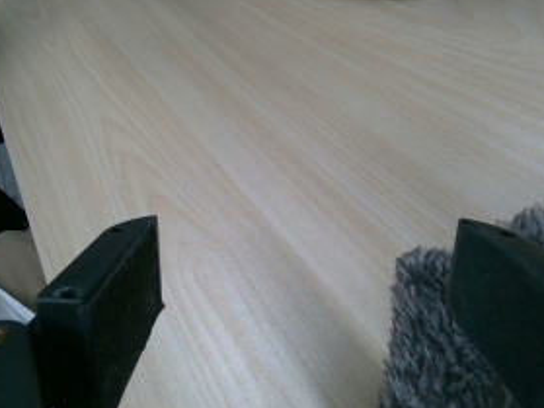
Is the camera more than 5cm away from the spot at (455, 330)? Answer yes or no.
Yes.
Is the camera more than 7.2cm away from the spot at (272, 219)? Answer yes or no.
Yes.
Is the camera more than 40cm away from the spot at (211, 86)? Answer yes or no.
No.
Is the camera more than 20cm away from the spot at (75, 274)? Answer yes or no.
No.
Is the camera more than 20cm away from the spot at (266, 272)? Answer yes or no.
No.
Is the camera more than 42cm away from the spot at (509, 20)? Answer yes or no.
No.
